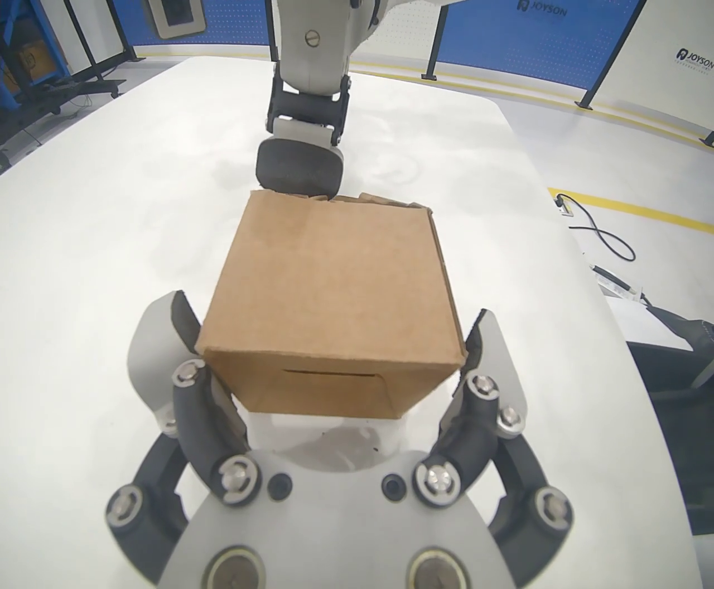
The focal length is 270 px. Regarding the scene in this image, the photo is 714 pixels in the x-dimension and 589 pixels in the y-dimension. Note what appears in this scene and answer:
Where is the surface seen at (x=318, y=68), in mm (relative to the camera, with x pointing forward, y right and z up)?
(154, -14, 138)

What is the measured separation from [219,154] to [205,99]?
0.17 metres

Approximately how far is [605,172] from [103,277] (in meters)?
2.47

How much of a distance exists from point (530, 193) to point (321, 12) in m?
0.28

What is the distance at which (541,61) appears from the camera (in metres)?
2.19

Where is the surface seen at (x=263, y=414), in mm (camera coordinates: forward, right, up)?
(138, -41, -60)

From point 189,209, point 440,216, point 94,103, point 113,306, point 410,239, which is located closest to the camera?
point 410,239

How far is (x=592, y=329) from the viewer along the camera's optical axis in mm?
191

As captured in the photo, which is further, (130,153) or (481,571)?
(130,153)

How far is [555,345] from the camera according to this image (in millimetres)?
180

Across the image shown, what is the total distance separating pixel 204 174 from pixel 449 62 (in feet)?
10.28

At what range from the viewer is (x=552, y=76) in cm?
226.2

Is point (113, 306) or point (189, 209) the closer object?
point (113, 306)

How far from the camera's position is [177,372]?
0.252ft

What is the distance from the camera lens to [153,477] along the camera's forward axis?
0.07 m

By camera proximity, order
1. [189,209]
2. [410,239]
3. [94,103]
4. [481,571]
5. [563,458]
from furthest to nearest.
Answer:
[94,103] → [189,209] → [563,458] → [410,239] → [481,571]

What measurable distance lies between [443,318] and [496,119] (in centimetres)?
50.8

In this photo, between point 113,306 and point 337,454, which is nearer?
point 337,454

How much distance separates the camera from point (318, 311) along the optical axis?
0.09 meters

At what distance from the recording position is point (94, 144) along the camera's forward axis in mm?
284

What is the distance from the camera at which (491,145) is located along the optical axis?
361 millimetres

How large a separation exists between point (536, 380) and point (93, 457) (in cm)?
24.8

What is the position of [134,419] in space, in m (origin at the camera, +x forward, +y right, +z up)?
(0.131, -0.106, -0.061)
